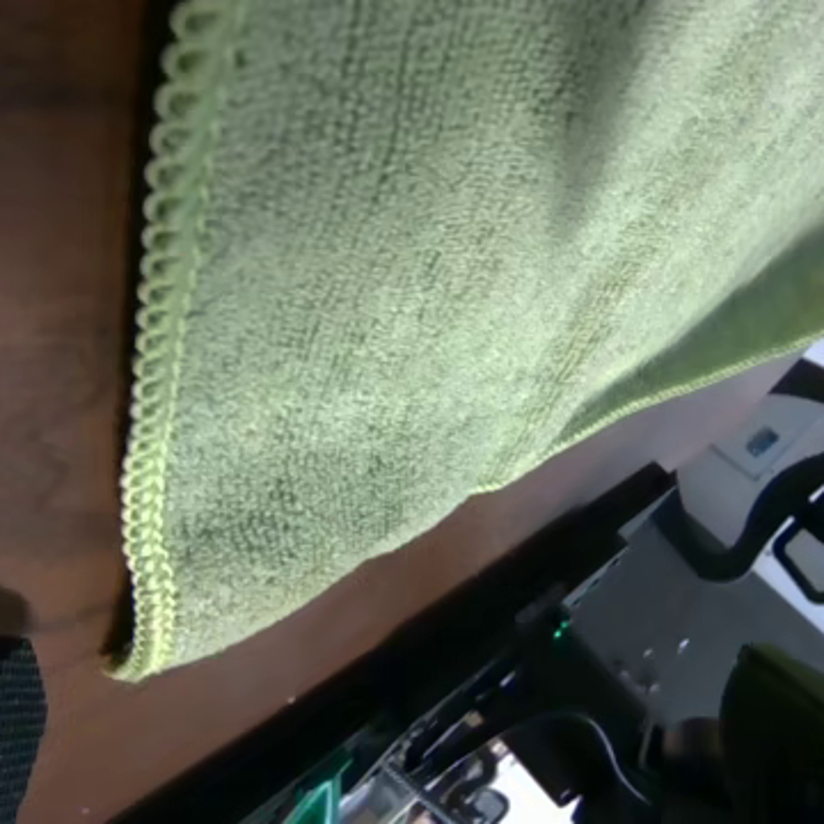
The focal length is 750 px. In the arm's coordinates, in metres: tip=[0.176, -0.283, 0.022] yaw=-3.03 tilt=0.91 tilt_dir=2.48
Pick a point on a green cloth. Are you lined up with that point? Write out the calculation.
Green cloth: at (502, 207)
Spot straight below the gripper: (239, 529)
Error right in the picture: about 0.053 m
Error up in the picture: about 0.025 m
Picture right, in the arm's axes = (cos(yaw), sin(yaw)) = (cos(-3.03), sin(-3.03)) = (-0.994, -0.111)
Picture up, in the arm's axes = (-sin(yaw), cos(yaw)) = (0.111, -0.994)
Move = error right * picture right + error up * picture up = 0.053 * (-0.994, -0.111) + 0.025 * (0.111, -0.994) = (-0.050, -0.031) m
Goal = tip + move = (0.176, -0.283) + (-0.050, -0.031) = (0.126, -0.314) m
Distance to move = sqrt((-0.050)^2 + (-0.031)^2) = 0.059 m
Lined up (within 0.02 m)? 0.059 >= 0.02, so no
